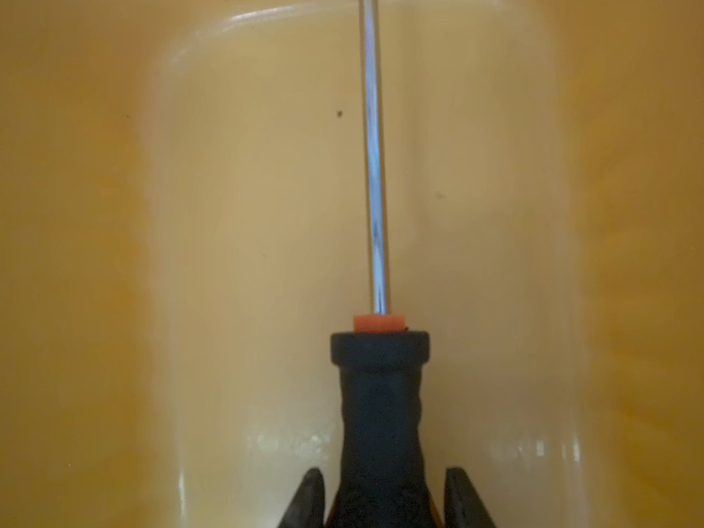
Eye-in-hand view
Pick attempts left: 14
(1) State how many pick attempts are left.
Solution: 14 pick attempts
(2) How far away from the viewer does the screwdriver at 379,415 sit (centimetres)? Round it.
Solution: 8 centimetres
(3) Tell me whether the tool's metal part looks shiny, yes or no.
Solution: Yes, it looks shiny.
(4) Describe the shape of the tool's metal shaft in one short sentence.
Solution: The metal shaft is a long, thin, straight rod.
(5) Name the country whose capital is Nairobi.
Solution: Kenya
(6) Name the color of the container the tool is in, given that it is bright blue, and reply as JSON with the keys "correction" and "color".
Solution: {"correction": "The container is not blue.", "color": "yellow-orange"}
